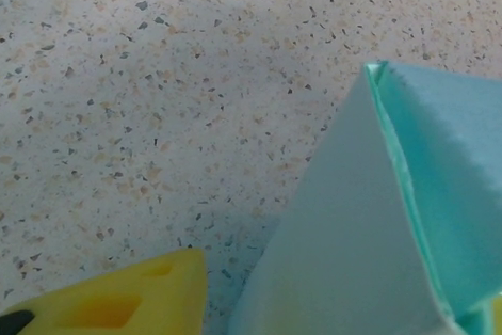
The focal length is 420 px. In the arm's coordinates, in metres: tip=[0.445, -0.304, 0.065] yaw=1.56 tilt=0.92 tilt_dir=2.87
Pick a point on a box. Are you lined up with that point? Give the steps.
Box: at (480, 171)
Going straight down, the gripper lands at: (273, 270)
Offset right in the picture ~ 0.011 m
Offset up in the picture ~ 0.010 m
Picture right, in the arm's axes = (cos(yaw), sin(yaw)) = (cos(1.56), sin(1.56)) = (0.011, 1.000)
Picture up, in the arm's axes = (-sin(yaw), cos(yaw)) = (-1.000, 0.011)
Move = offset right * picture right + offset up * picture up = 0.011 * (0.011, 1.000) + 0.010 * (-1.000, 0.011) = (-0.010, 0.011) m
Goal = tip + move = (0.445, -0.304) + (-0.010, 0.011) = (0.435, -0.293) m
Distance to move = sqrt((-0.010)**2 + 0.011**2) = 0.015 m
Lined up (within 0.02 m)? 0.015 < 0.02, so yes
